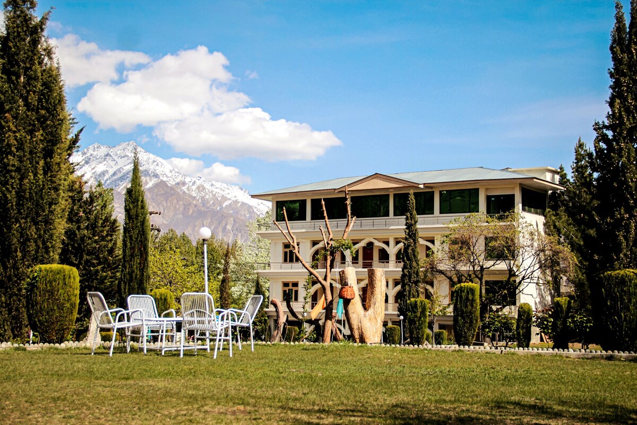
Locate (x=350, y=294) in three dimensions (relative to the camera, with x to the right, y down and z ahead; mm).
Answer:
(830, 2140, 18422)

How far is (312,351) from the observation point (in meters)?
14.1

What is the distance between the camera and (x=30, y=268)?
1739cm

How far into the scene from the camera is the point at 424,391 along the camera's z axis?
807cm

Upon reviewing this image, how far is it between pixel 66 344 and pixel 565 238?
95.3 feet

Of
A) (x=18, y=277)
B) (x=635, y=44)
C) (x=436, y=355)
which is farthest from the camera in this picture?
(x=635, y=44)

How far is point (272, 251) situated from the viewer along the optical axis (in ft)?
160

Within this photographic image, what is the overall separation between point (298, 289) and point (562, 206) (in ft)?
58.1

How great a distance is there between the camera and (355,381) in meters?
8.89

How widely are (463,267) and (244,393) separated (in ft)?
107

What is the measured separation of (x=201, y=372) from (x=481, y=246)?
29.6 meters

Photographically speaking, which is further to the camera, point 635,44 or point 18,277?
point 635,44

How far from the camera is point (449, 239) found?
3494cm

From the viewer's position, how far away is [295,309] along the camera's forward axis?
46.3 m

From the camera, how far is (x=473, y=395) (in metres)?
7.82

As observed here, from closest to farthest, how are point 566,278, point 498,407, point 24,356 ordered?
point 498,407 < point 24,356 < point 566,278

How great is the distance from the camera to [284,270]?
155ft

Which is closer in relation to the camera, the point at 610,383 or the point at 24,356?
the point at 610,383

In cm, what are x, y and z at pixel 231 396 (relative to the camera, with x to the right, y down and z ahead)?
(-90, 192, 731)

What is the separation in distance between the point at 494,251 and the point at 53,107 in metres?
23.4

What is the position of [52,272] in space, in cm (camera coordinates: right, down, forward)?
(-594, 133, 1566)

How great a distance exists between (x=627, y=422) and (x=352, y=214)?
3907 cm
